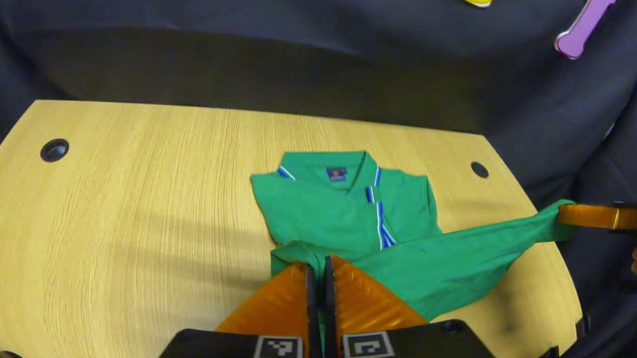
Determine whether the spot at pixel x=459, y=171 or the green shirt at x=345, y=209 is closer to the camera.
the green shirt at x=345, y=209
Determine whether the table at x=116, y=221 or the spot at pixel x=104, y=158 is closer to the camera.
the table at x=116, y=221
Determine whether the spot at pixel x=404, y=319 or the spot at pixel x=407, y=190 is closer to the camera.
the spot at pixel x=404, y=319
Determine whether the spot at pixel x=349, y=274 or the spot at pixel x=478, y=311 is closer to the camera.
the spot at pixel x=349, y=274
